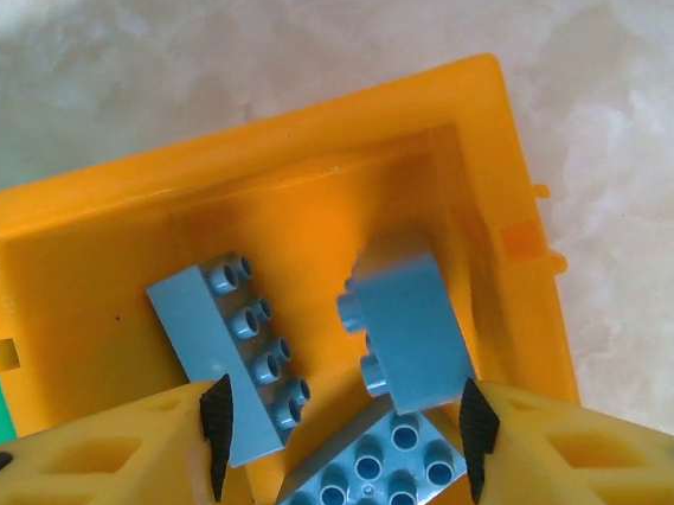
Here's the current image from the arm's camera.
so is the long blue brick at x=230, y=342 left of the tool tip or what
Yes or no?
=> Yes.
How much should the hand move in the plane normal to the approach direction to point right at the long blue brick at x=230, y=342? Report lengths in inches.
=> Left by 1.4 in, then down by 0.8 in.
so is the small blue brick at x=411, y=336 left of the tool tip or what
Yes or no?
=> No.
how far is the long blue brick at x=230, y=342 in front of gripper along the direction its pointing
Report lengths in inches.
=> Approx. 1.8 in.
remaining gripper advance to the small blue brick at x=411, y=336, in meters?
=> Approx. 0.029 m.
